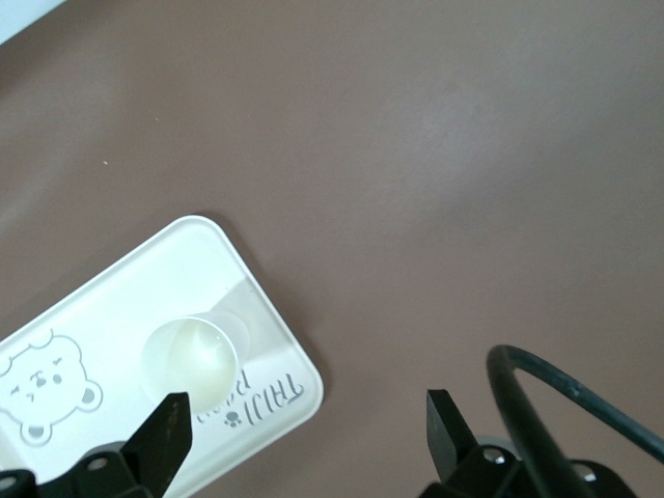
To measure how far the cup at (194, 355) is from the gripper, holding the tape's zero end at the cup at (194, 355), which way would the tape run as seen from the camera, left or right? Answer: right
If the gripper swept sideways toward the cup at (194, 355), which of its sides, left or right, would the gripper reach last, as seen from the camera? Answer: left
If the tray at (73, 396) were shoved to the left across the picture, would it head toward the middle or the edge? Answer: the edge
